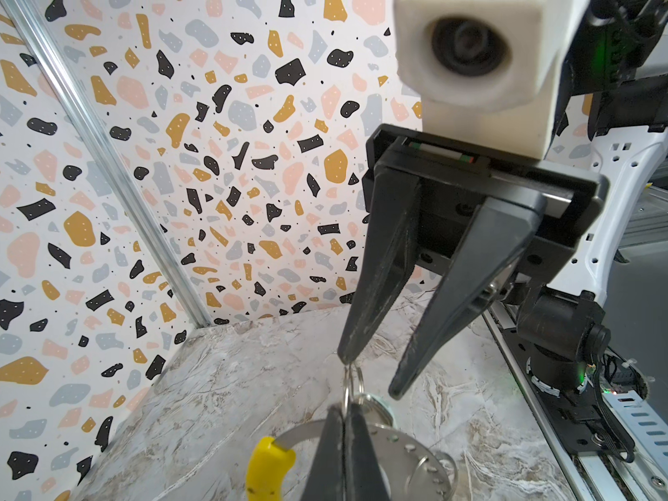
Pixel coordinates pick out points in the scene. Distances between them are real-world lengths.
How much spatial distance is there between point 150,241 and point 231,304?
0.251 m

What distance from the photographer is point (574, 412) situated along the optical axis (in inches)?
13.33

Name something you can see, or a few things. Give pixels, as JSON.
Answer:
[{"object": "keyring", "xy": [406, 447]}, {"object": "small split ring", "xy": [353, 384]}]

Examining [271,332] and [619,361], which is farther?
[271,332]

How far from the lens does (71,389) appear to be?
504 millimetres

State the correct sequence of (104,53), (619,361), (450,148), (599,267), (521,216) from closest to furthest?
(521,216)
(450,148)
(599,267)
(619,361)
(104,53)

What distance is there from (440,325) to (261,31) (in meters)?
0.622

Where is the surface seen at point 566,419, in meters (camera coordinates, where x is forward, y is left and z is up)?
(0.339, -0.297, -0.202)

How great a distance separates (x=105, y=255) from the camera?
617mm

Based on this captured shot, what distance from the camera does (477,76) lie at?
0.071 m

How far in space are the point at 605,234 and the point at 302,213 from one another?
53.2cm

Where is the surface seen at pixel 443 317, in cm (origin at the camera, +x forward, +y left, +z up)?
(10.2, -4.1, -2.3)

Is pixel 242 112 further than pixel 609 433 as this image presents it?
Yes

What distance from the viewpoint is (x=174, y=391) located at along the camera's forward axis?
58.9 cm

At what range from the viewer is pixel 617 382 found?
0.369 meters

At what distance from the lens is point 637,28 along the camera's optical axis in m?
0.153

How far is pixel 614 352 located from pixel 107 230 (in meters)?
0.963

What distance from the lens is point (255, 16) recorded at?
533 millimetres
